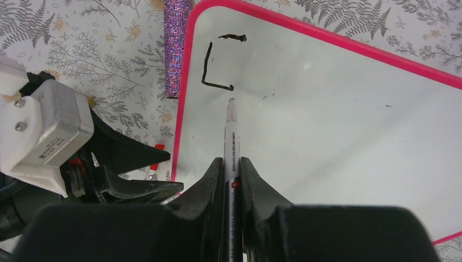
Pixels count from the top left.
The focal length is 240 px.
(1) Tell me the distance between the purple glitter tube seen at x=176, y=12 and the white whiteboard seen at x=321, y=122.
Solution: 10 inches.
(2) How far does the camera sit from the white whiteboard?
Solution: 8 inches.
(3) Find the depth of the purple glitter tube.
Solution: 13 inches.
